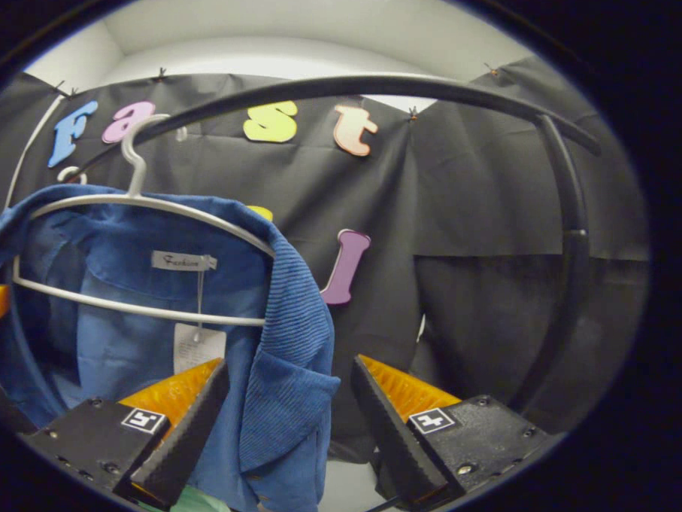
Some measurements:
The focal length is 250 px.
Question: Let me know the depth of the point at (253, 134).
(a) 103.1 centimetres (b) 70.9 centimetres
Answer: (b)

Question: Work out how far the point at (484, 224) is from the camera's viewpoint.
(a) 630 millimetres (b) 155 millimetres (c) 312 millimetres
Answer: (a)

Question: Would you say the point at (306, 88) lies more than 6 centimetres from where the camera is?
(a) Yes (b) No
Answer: (a)

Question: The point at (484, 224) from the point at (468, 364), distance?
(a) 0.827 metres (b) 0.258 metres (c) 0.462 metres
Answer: (c)

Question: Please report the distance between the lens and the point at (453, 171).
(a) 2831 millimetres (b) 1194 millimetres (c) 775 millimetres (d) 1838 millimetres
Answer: (c)

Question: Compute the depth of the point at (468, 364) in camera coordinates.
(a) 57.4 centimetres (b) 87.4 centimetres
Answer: (a)

